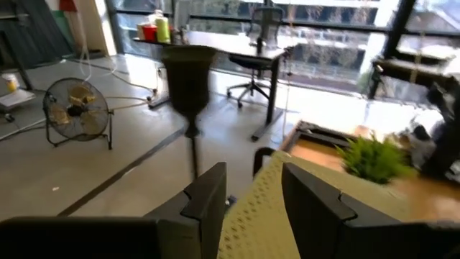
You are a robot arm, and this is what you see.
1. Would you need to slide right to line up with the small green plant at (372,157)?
Yes.
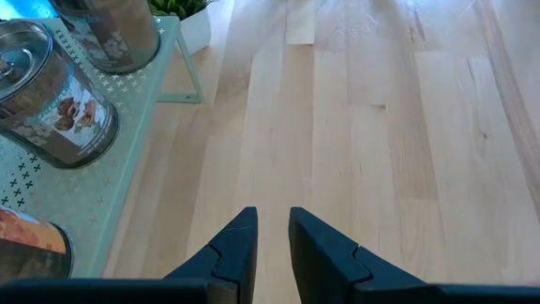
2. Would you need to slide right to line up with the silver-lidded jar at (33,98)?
No.
